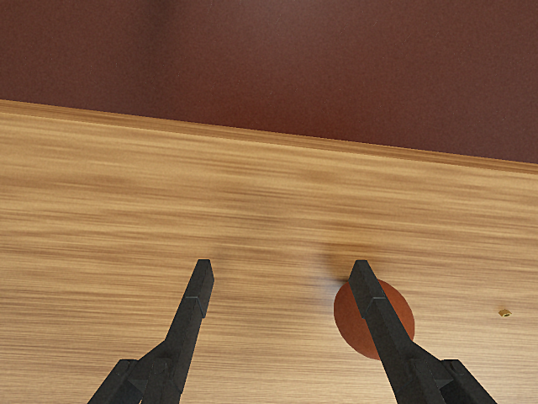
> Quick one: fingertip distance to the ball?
9.7cm
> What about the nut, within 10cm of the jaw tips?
No
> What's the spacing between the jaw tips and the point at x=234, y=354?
32.0cm
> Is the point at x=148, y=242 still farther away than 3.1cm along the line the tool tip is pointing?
Yes
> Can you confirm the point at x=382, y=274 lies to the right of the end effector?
Yes
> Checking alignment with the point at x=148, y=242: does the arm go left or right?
Left
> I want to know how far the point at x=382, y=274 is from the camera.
21.7cm
